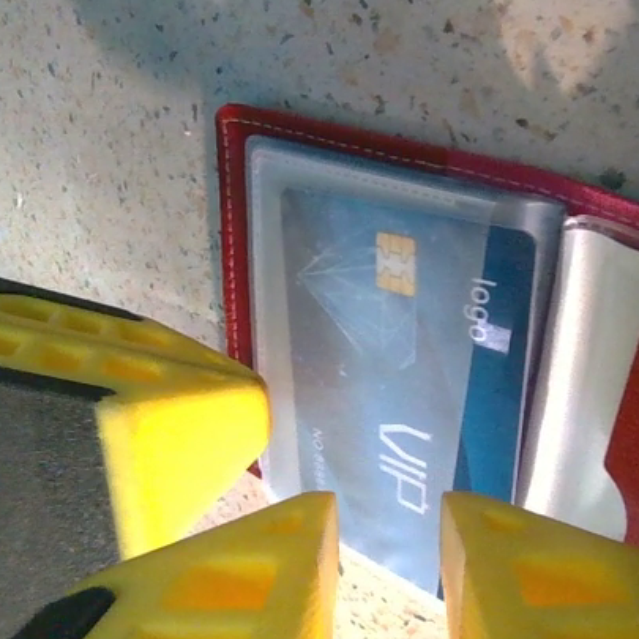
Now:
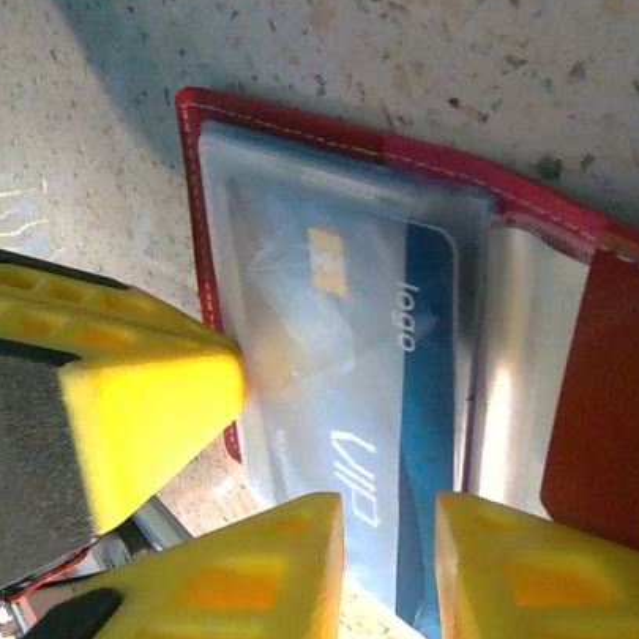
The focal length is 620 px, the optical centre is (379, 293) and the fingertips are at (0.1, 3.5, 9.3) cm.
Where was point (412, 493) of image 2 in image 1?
[469, 477]
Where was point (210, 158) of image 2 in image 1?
[265, 170]
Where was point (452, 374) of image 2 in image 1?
[521, 359]
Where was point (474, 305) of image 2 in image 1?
[542, 297]
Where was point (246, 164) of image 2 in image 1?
[309, 175]
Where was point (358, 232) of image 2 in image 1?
[434, 235]
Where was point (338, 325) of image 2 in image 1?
[401, 323]
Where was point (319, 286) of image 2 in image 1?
[384, 287]
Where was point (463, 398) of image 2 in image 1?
[528, 380]
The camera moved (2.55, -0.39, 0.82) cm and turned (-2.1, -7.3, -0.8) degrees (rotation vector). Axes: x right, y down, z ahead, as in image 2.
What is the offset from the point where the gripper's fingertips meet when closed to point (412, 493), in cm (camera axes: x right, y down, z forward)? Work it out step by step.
Same point in image 1: (469, 477)
Lens distortion: small
With the camera's turn undone = (469, 477) rotated by (2.1, 7.3, 0.8) degrees = (548, 459)
Shift in x = 548 - 412 = 136 px
Pixels from centre = 548 - 379 = 169 px
Depth = (focal length * move right - pixels from centre * move ahead) / shift = (620 * 2.55 - 169 * 0.82) / 136 = (1581 - 138.58) / 136 = 1442.42 / 136 = 10.6 cm
Right of the camera = (x - centre x) * depth / focal length = (412 - 379) * 10.6 / 620 = 0.6 cm
Down from the camera = (y - centre y) * depth / focal length = (493 - 293) * 10.6 / 620 = 3.4 cm
Offset = (right, down, depth) - fingertips = (0.6, 3.4, 10.6) - (0.1, 3.5, 9.3) = (0.5, -0.1, 1.3) cm
Would closing now pinch that exact spot? maybe
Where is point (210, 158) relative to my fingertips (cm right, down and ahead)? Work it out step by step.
Same point in image 1: (265, 170)
Lens distortion: small
With the camera's turn undone = (265, 170) rotated by (2.1, 7.3, 0.8) degrees = (347, 147)
Shift in x = 347 - 210 = 137 px
Pixels from centre = 347 - 379 = -32 px
Depth = (focal length * move right - pixels from centre * move ahead) / shift = (620 * 2.55 - (-32) * 0.82) / 137 = (1581 - (-26.24)) / 137 = 1607.24 / 137 = 11.7 cm
Right of the camera = (x - centre x) * depth / focal length = (210 - 379) * 11.7 / 620 = -3.2 cm
Down from the camera = (y - centre y) * depth / focal length = (158 - 293) * 11.7 / 620 = -2.5 cm
Offset = (right, down, depth) - fingertips = (-3.2, -2.5, 11.7) - (0.1, 3.5, 9.3) = (-3.3, -6.0, 2.4) cm
Would closing now pinch that exact spot? no
